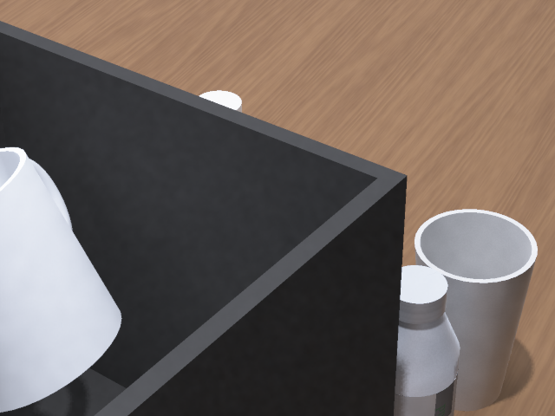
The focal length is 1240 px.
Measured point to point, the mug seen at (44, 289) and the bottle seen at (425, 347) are 0.189 m apart.
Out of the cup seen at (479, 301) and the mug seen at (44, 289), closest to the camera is the mug.
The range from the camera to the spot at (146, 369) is 0.710 m.
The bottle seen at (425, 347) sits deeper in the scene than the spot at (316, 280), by 0.116 m.
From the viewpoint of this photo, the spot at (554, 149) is 0.945 m away.
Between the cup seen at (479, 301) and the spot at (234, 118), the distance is 0.182 m.
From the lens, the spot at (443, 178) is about 0.914 m away.
